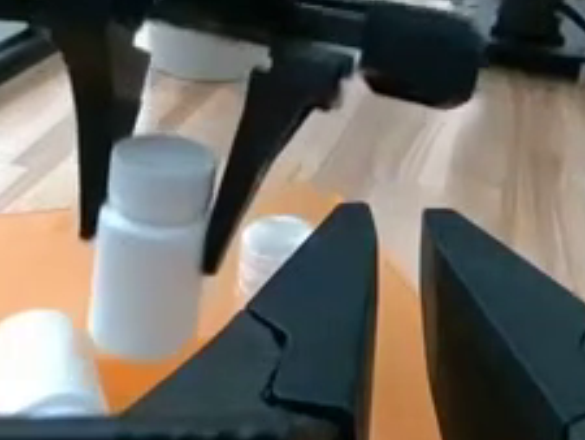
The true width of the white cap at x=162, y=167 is 3.2 centimeters.
